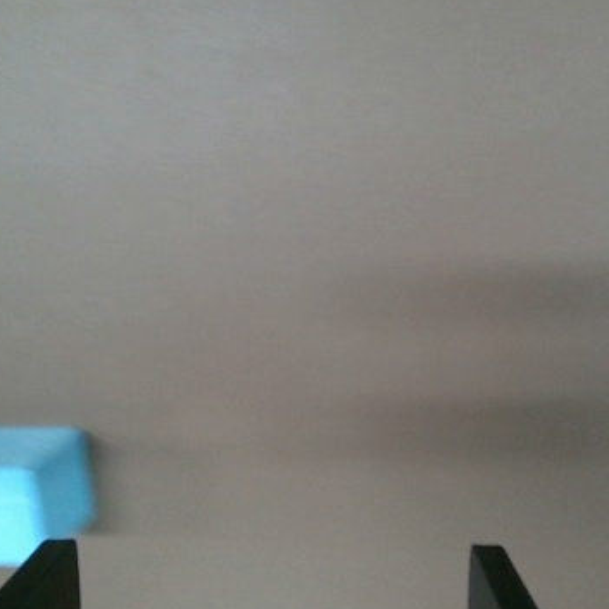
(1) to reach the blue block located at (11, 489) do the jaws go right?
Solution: no
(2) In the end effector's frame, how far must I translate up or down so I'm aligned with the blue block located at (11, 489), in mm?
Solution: The gripper should go 57 mm down.
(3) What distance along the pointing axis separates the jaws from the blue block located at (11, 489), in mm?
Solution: About 191 mm, forward only.
